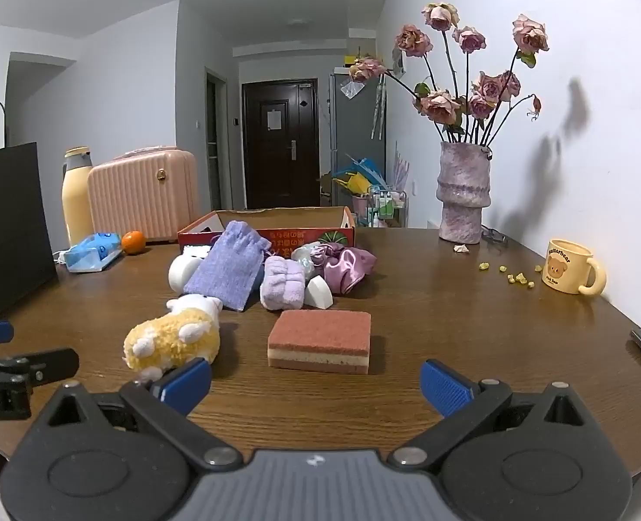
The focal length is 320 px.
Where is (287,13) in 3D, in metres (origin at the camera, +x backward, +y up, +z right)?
(-2.998, 2.947, -0.370)

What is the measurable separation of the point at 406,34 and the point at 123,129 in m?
3.12

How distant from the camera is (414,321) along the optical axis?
39.2cm

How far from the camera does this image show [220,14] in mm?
2794

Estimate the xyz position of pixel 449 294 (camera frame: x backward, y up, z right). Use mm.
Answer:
(-463, -49, 196)

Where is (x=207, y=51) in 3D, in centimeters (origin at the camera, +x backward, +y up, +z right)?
(-312.6, 255.3, -133.8)

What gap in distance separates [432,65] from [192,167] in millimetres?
1388

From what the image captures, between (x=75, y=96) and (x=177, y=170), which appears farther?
(x=75, y=96)

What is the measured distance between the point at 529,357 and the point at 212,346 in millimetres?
347

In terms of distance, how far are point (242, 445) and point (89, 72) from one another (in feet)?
12.94

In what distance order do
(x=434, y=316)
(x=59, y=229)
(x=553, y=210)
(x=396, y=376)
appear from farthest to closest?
(x=59, y=229)
(x=553, y=210)
(x=434, y=316)
(x=396, y=376)

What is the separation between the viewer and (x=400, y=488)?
1.72 inches

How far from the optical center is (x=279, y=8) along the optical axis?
281.8 cm

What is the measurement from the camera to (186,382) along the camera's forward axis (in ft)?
0.34

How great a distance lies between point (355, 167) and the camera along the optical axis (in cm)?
289.7

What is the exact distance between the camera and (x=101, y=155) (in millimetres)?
2699

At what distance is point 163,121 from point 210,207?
140.9cm

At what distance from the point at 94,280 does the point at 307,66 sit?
4.86 meters

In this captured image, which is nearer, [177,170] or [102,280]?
[102,280]

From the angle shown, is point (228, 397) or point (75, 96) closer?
point (228, 397)

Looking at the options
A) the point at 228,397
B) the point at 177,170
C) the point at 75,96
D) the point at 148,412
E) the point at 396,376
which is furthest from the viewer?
the point at 75,96

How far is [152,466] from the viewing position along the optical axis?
0.04 m

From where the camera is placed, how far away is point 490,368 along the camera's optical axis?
291 mm
